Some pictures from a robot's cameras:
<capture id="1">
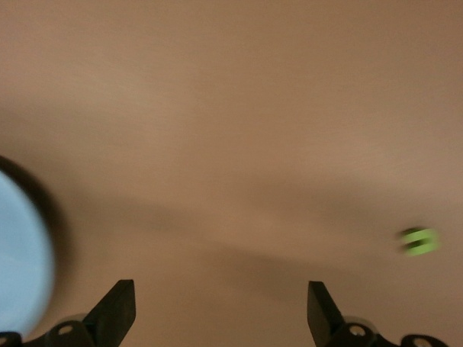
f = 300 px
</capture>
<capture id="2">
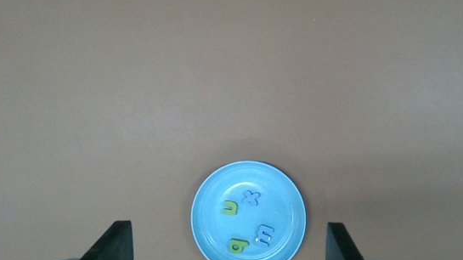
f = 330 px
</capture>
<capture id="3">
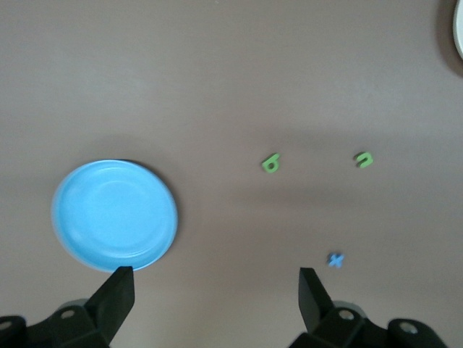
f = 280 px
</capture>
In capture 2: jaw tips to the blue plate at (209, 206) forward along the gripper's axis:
41cm.
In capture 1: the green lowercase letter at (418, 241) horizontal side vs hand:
Right.
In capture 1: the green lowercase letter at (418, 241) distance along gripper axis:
12cm.
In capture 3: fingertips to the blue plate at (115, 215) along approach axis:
32cm.
